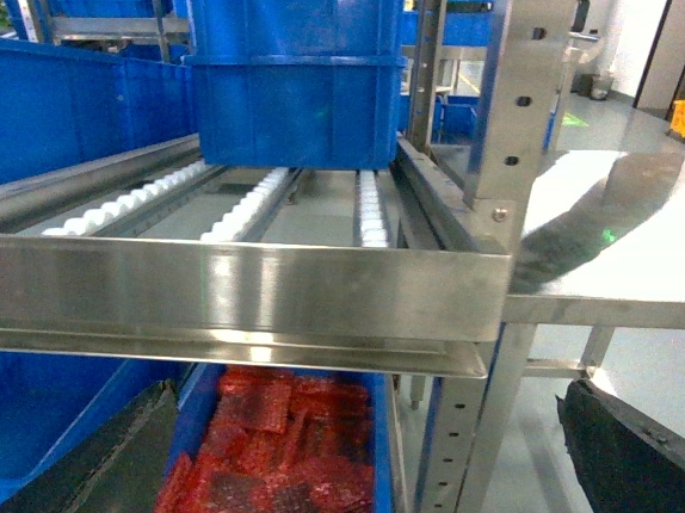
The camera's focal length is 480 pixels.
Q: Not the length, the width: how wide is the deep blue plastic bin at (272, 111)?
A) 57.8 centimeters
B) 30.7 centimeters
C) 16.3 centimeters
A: C
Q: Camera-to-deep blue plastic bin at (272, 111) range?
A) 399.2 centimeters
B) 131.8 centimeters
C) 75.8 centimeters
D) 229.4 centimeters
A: C
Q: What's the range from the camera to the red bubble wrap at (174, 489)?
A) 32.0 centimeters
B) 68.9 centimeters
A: B
